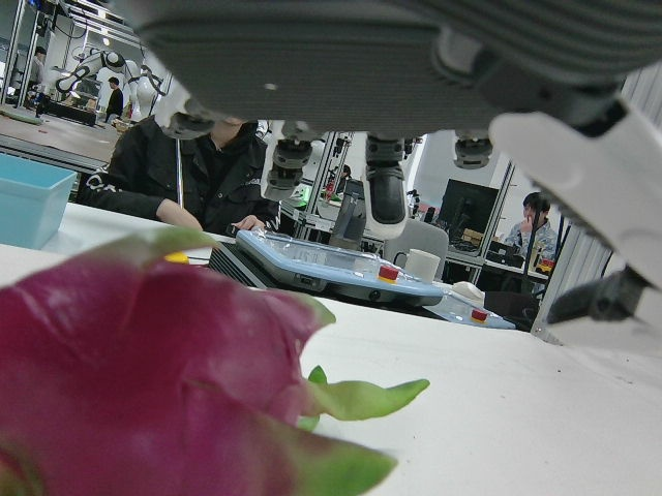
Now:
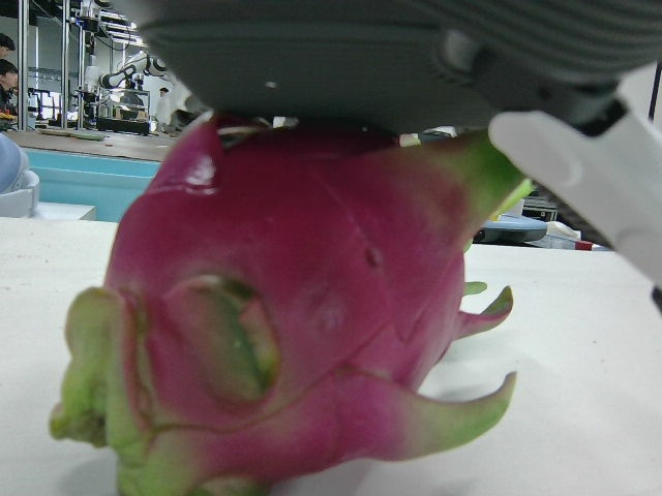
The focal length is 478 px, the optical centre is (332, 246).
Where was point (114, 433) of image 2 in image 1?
out of view
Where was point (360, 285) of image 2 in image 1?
out of view
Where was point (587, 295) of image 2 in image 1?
[436, 383]
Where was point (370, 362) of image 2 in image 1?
out of view
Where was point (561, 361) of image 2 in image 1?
hidden
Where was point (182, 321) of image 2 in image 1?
out of view
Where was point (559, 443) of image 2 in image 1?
out of view
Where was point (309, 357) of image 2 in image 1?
out of view
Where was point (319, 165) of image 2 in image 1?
out of view
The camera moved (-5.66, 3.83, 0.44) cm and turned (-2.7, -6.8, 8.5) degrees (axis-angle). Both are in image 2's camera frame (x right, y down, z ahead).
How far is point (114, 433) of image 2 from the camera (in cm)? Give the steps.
Match in image 1: out of view, so can't triangulate
Depth by eye ≈ 9.3 cm
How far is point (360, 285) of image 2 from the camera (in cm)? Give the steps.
Match in image 1: out of view, so can't triangulate
Depth by eye ≈ 9.5 cm
